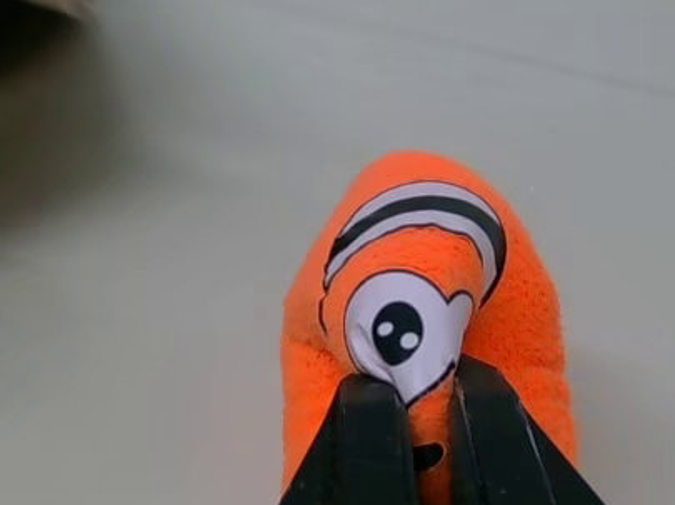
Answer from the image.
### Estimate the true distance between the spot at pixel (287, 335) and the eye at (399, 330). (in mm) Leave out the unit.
30

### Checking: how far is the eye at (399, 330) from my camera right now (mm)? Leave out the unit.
86

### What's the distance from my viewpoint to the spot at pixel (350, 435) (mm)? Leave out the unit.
73

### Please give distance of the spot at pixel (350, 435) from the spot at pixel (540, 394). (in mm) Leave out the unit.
42

